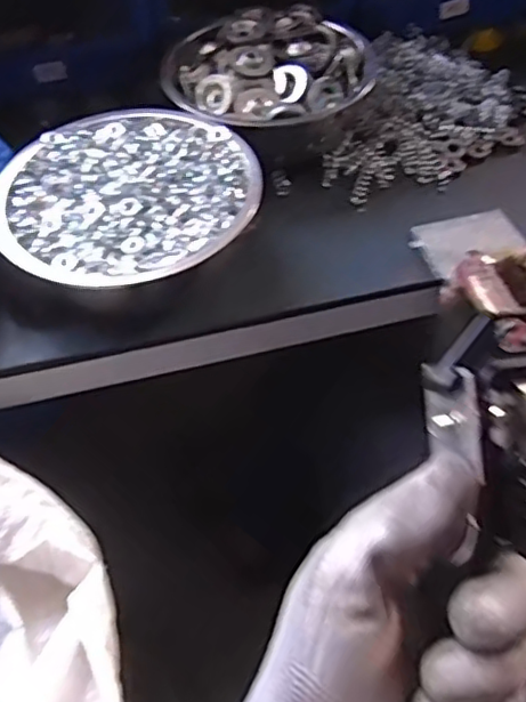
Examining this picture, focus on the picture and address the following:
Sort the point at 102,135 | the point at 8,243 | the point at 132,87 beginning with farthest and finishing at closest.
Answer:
the point at 132,87 > the point at 102,135 > the point at 8,243

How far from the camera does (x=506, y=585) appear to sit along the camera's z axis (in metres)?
0.242

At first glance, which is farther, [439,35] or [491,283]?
[439,35]

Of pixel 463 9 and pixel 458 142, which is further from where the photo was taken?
pixel 463 9

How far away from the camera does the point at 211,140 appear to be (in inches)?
19.73

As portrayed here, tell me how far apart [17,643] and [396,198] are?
0.412 m

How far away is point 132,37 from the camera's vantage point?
621 mm

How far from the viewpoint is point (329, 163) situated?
1.932ft

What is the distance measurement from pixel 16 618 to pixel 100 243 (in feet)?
0.722

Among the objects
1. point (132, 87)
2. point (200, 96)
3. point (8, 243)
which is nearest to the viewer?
point (8, 243)

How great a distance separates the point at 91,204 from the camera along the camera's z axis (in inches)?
18.48

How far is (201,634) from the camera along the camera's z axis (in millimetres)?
885

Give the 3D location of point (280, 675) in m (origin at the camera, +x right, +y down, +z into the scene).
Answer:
(0.005, 0.105, 0.253)

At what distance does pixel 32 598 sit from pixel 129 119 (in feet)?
1.118

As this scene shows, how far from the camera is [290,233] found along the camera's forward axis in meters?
0.555

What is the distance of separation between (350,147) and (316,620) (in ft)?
1.477

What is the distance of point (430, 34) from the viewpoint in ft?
2.224

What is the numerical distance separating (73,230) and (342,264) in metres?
0.208

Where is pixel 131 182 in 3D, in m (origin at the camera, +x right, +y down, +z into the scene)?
(-0.095, -0.122, 0.479)

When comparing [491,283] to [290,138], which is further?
[290,138]

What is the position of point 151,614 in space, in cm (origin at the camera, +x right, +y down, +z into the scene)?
(-13.3, 30.0, 87.2)

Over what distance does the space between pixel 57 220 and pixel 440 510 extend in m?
0.329

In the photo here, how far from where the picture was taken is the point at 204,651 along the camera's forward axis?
0.879m
